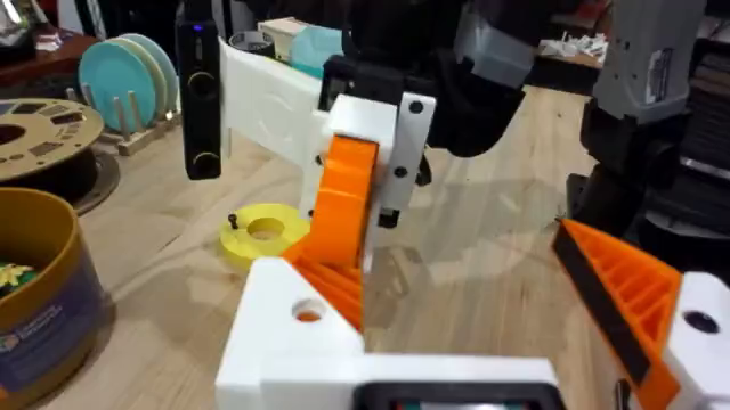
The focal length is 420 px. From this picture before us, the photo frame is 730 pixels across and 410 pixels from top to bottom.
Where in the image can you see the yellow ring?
[265,232]

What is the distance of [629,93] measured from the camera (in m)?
0.361

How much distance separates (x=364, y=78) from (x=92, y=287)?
24.2 cm

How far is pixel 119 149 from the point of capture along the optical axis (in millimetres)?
540

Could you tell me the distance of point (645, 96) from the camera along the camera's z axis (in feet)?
1.164

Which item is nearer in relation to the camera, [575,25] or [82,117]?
[82,117]

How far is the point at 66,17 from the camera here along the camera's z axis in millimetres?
2318

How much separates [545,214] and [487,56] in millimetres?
290

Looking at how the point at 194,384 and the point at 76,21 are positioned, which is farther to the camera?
the point at 76,21

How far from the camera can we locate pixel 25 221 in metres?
0.318

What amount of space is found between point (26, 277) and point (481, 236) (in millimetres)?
406

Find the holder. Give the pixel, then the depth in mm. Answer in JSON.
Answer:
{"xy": [142, 139], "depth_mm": 556}

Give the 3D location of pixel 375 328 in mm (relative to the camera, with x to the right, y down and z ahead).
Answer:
(12, 100, 349)

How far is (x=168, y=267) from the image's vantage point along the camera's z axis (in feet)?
1.268

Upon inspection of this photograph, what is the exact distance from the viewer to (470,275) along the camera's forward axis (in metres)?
0.410

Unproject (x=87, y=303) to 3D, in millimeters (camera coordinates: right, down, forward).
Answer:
(-189, 65, 286)

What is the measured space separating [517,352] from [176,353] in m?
0.270

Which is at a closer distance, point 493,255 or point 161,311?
point 161,311

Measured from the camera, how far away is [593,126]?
16.35 inches
